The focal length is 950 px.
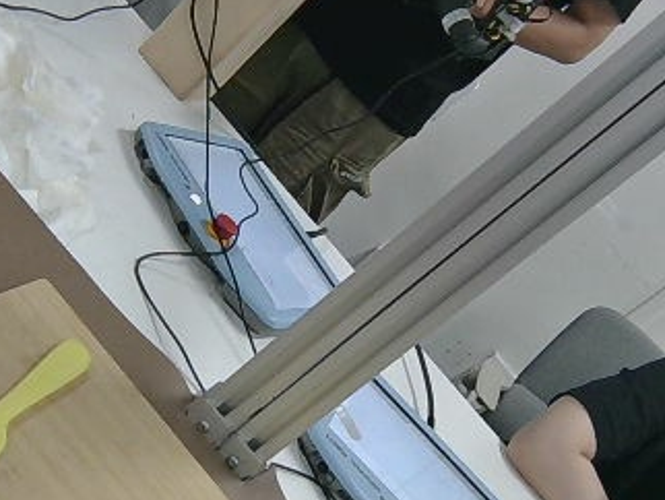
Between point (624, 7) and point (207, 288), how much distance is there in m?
0.94

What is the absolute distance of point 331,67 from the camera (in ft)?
5.34

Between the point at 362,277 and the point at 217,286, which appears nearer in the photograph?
the point at 362,277

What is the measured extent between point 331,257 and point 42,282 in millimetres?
737

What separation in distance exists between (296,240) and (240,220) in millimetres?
108

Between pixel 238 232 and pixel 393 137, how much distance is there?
69.7 cm

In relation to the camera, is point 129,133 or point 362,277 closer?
point 362,277

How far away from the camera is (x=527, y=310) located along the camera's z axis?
2.60m

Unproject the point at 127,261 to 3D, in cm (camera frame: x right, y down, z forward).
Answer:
(-20.5, 1.1, 95.3)

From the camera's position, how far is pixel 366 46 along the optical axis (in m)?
1.59

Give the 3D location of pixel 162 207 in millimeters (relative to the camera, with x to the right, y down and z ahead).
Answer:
(-191, -48, 1076)

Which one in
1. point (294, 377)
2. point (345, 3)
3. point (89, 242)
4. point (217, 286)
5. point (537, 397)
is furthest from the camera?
point (537, 397)

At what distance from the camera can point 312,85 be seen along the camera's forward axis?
1648 millimetres

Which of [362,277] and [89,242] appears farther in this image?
[89,242]

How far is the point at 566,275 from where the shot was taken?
8.324 feet

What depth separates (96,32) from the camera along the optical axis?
125.0 cm

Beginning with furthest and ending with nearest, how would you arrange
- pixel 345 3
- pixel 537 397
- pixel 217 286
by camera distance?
pixel 537 397
pixel 345 3
pixel 217 286

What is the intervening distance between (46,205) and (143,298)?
12.7cm

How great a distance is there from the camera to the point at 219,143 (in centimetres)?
123.7

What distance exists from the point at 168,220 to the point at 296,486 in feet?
1.11

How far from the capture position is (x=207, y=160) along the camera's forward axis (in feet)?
3.87

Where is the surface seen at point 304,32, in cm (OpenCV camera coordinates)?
(-4.7, -36.8, 162.1)

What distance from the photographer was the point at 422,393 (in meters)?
1.28
